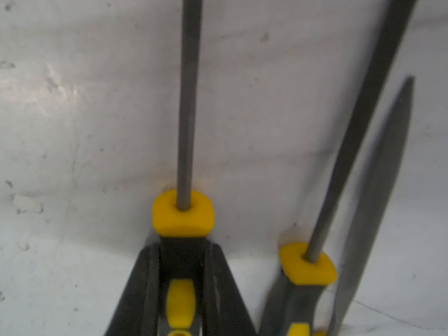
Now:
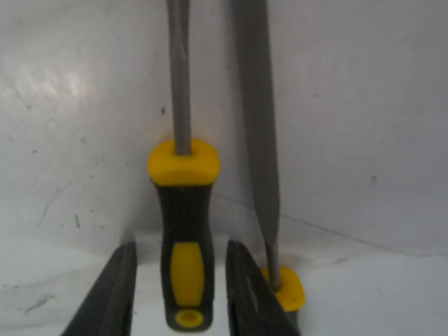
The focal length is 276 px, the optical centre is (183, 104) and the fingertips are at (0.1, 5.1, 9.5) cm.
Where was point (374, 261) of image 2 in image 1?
[395, 331]
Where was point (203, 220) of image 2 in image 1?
[313, 307]
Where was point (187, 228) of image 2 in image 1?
[303, 313]
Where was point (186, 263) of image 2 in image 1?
out of view
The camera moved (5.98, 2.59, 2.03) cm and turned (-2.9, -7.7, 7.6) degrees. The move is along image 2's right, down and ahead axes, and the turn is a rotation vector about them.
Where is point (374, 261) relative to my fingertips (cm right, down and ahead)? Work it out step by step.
Same point in image 1: (395, 331)
Lens distortion: small
Without the rotation = (395, 331) rotated by (2.9, 7.7, -7.6) degrees = (482, 301)
Disparity in x = 482 - 374 = 108 px
Pixels from centre = 482 - 183 = 299 px
Depth = (focal length * move right - pixels from centre * move ahead) / disparity = (276 * 5.98 - 299 * 2.03) / 108 = (1650.48 - 606.97) / 108 = 1043.51 / 108 = 9.7 cm
Right of the camera: about 6.7 cm
Down from the camera: about 5.1 cm
From the fingertips = (right, down, depth) - fingertips = (6.7, 5.1, 9.7) - (0.1, 5.1, 9.5) = (6.6, 0.0, 0.2) cm
Between the fingers? no
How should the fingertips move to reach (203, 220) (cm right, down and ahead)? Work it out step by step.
Same point in image 1: (313, 307)
Lens distortion: small
Without the rotation = (313, 307) rotated by (2.9, 7.7, -7.6) degrees = (383, 280)
Disparity in x = 383 - 203 = 180 px
Pixels from centre = 383 - 183 = 200 px
Depth = (focal length * move right - pixels from centre * move ahead) / disparity = (276 * 5.98 - 200 * 2.03) / 180 = (1650.48 - 406) / 180 = 1244.48 / 180 = 6.9 cm
Right of the camera: about 0.5 cm
Down from the camera: about 2.7 cm
From the fingertips = (right, down, depth) - fingertips = (0.5, 2.7, 6.9) - (0.1, 5.1, 9.5) = (0.4, -2.4, -2.6) cm
Between the fingers? no
